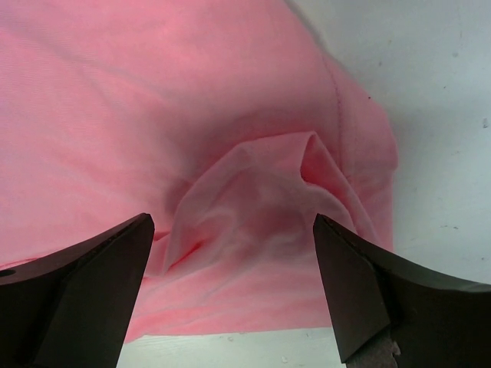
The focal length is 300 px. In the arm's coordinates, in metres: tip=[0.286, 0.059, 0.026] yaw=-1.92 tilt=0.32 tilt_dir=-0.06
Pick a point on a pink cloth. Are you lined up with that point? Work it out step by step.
Pink cloth: at (198, 114)
Spot straight below the gripper: (234, 213)
Offset right in the picture: about -0.017 m
Offset up in the picture: about 0.049 m
Picture right, in the arm's axes = (cos(yaw), sin(yaw)) = (cos(-1.92), sin(-1.92)) = (-0.342, -0.940)
Picture up, in the arm's axes = (-sin(yaw), cos(yaw)) = (0.940, -0.342)
Move = offset right * picture right + offset up * picture up = -0.017 * (-0.342, -0.940) + 0.049 * (0.940, -0.342) = (0.052, -0.001) m
New position = tip + move = (0.286, 0.059) + (0.052, -0.001) = (0.338, 0.058) m
Length of the move = sqrt(0.052^2 + (-0.001)^2) = 0.052 m
Lined up (within 0.02 m)? 0.052 >= 0.02, so no
